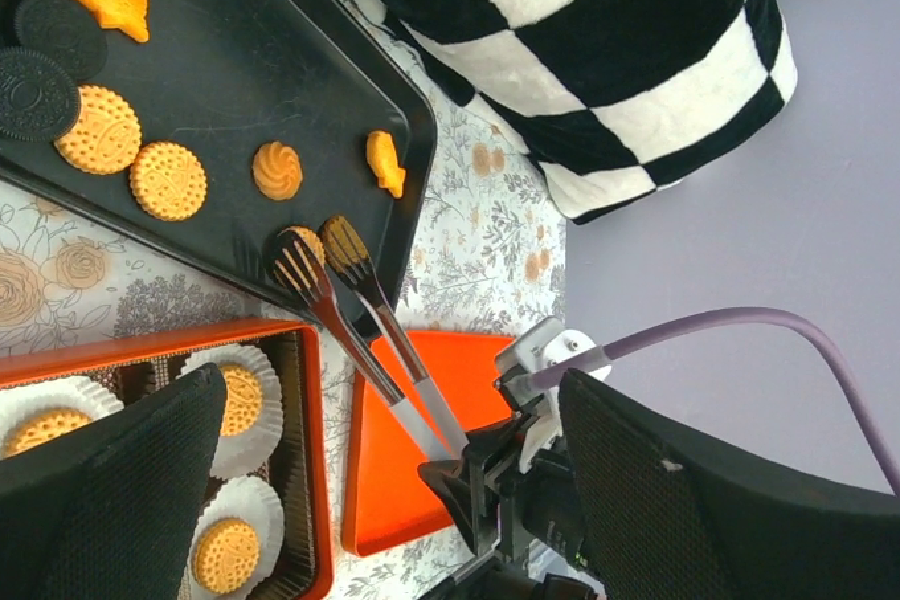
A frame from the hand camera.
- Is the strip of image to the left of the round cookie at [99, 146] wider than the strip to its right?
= no
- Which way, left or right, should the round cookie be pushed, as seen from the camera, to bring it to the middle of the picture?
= right
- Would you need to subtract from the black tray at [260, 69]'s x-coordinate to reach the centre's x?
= no
